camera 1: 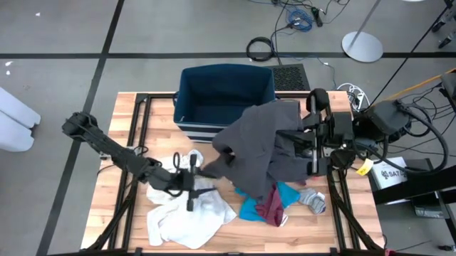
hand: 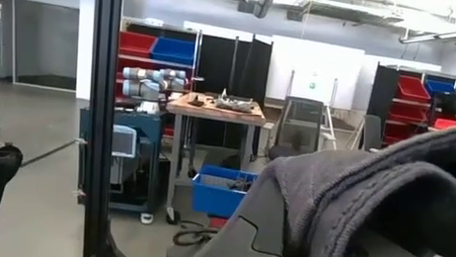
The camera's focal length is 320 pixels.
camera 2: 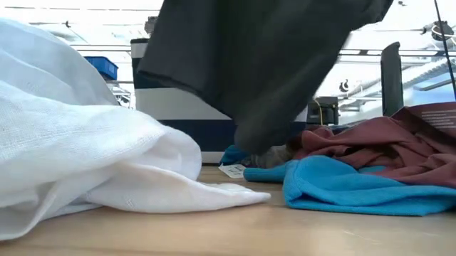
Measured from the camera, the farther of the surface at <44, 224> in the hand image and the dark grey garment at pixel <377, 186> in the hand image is the surface at <44, 224> in the hand image.
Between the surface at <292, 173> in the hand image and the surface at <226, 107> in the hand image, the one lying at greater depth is the surface at <226, 107> in the hand image.
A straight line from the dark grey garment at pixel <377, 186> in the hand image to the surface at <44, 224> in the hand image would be 297 centimetres long.
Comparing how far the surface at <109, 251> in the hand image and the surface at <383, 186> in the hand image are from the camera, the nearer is the surface at <383, 186> in the hand image.
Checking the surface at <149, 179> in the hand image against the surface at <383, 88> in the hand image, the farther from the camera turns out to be the surface at <383, 88> in the hand image.
